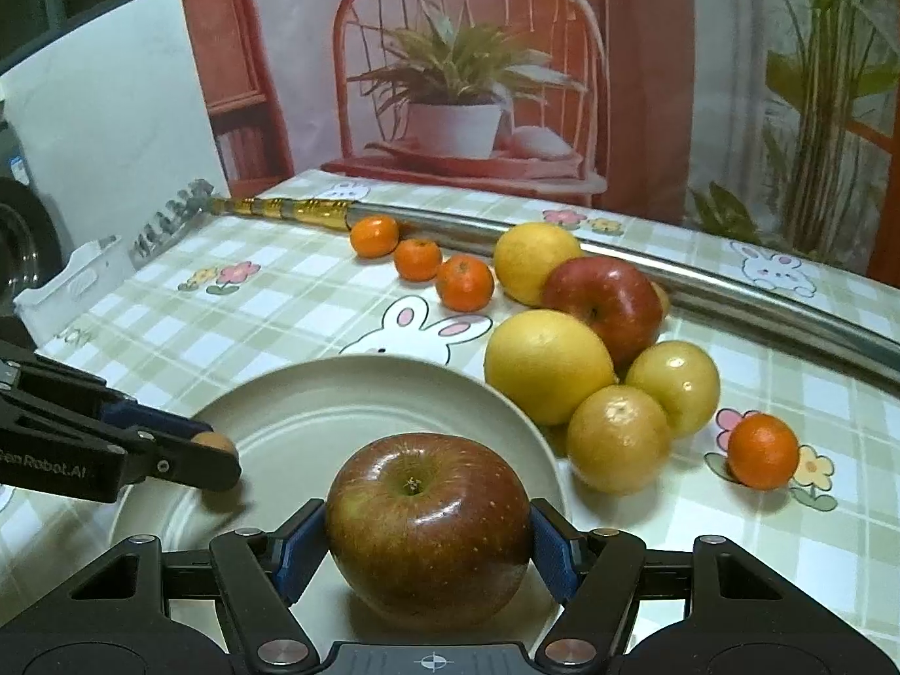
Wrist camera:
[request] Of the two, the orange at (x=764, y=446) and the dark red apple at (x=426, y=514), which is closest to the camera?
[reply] the dark red apple
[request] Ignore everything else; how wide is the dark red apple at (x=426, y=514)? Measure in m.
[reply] 0.052 m
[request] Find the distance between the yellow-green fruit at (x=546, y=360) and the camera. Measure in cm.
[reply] 21.0 cm
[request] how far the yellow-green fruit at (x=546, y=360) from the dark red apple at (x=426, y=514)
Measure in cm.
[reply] 11.6 cm
